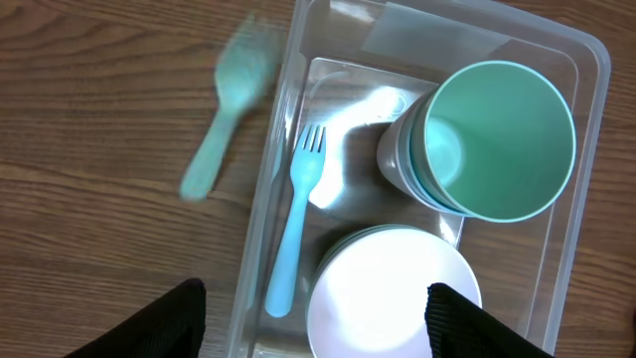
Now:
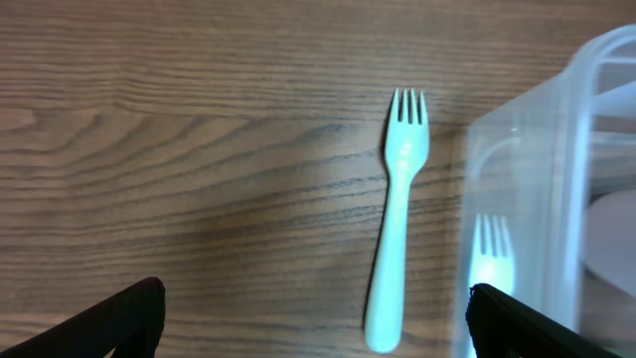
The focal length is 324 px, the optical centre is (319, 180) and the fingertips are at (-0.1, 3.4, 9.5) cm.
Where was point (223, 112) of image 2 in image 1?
[124, 21]
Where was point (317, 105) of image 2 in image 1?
[198, 27]
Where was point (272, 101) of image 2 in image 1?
[164, 19]
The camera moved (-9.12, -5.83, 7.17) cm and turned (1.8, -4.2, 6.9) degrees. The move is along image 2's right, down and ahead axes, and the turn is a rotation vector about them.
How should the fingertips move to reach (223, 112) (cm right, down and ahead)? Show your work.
Same point in image 1: (124, 21)
Lens distortion: small
With the camera's turn undone = (124, 21) rotated by (-1.8, 4.2, -6.9) degrees = (141, 61)
Disparity in x = 141 - 223 = -82 px
Pixels from centre = 141 - 319 = -178 px
Depth = (focal length × move right - pixels from centre × move ahead) / disparity = (324 × (-9.12) - (-178) × 7.17) / (-82) = (-2954.88 - (-1276.26)) / (-82) = -1678.62 / (-82) = 20.5 cm
Right of the camera = (x - centre x) × depth / focal length = (223 - 319) × 20.5 / 324 = -6.1 cm
Down from the camera = (y - centre y) × depth / focal length = (112 - 180) × 20.5 / 324 = -4.3 cm
From the fingertips = (right, down, depth) - fingertips = (-6.1, -4.3, 20.5) - (-0.1, 3.4, 9.5) = (-6.0, -7.7, 11.0) cm
Between the fingers? no
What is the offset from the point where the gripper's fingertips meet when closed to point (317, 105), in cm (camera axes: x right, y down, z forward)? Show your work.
Same point in image 1: (198, 27)
Lens distortion: small
With the camera's turn undone = (198, 27) rotated by (-1.8, 4.2, -6.9) degrees = (210, 57)
Disparity in x = 210 - 317 = -107 px
Pixels from centre = 210 - 319 = -109 px
Depth = (focal length × move right - pixels from centre × move ahead) / disparity = (324 × (-9.12) - (-109) × 7.17) / (-107) = (-2954.88 - (-781.53)) / (-107) = -2173.35 / (-107) = 20.3 cm
Right of the camera = (x - centre x) × depth / focal length = (317 - 319) × 20.3 / 324 = -0.1 cm
Down from the camera = (y - centre y) × depth / focal length = (105 - 180) × 20.3 / 324 = -4.7 cm
From the fingertips = (right, down, depth) - fingertips = (-0.1, -4.7, 20.3) - (-0.1, 3.4, 9.5) = (0.0, -8.1, 10.8) cm
Between the fingers? no
